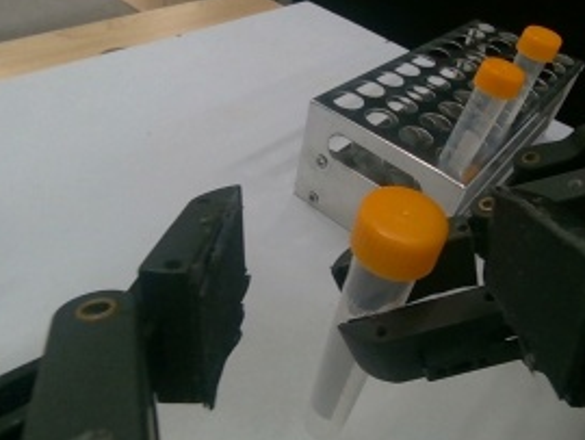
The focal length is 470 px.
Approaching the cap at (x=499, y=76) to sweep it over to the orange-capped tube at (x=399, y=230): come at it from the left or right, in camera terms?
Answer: right
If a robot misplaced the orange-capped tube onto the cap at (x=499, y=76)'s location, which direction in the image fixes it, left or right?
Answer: left
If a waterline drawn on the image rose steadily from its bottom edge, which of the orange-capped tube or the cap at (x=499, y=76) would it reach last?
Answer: the cap
